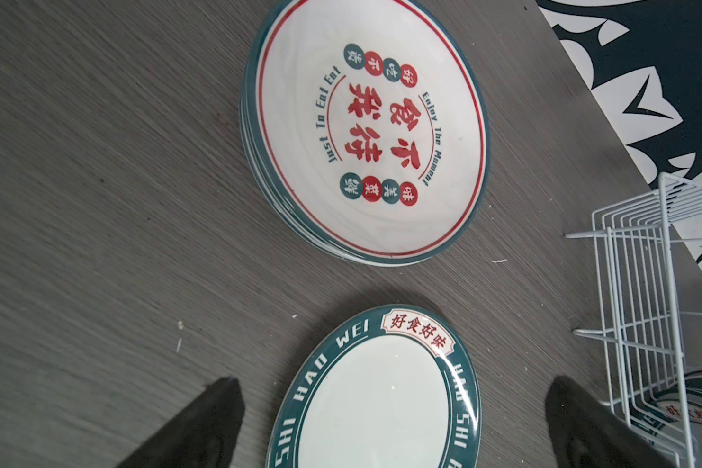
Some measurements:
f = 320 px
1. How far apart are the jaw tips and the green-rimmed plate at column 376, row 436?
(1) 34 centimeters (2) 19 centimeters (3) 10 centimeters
2
